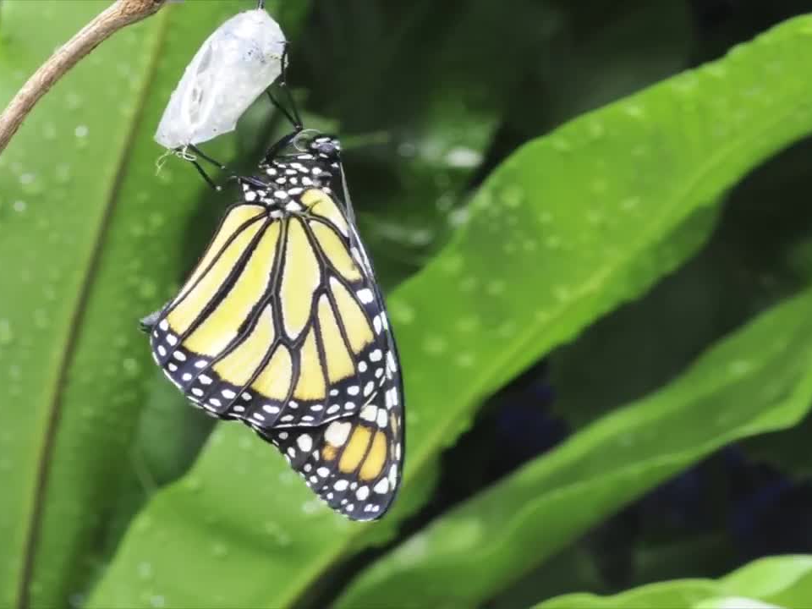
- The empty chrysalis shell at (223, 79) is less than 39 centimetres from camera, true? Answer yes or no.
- Yes.
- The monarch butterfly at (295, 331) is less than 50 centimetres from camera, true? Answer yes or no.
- Yes.
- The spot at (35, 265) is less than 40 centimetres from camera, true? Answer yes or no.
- Yes.
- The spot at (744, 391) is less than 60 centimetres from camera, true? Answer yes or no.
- Yes.
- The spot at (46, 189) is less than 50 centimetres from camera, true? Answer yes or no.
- Yes.
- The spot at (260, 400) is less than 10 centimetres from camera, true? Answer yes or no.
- No.
